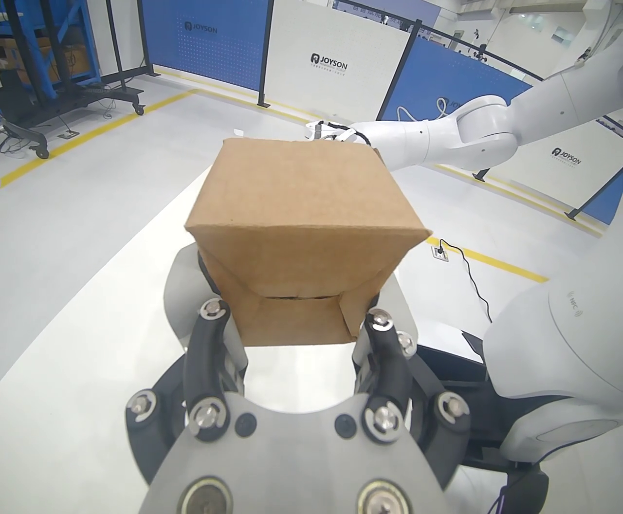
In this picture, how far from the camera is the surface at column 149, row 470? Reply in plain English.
The surface at column 149, row 470 lies at roughly 0.2 feet from the camera.
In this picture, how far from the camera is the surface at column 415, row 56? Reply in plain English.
The surface at column 415, row 56 lies at roughly 7.3 feet from the camera.
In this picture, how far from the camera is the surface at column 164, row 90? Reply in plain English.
The surface at column 164, row 90 lies at roughly 8.5 feet from the camera.
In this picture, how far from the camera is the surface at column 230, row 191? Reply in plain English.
The surface at column 230, row 191 lies at roughly 0.3 feet from the camera.
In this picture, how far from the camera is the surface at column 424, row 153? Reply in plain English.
The surface at column 424, row 153 lies at roughly 1.4 feet from the camera.
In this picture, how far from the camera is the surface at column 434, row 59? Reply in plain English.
The surface at column 434, row 59 lies at roughly 7.2 feet from the camera.
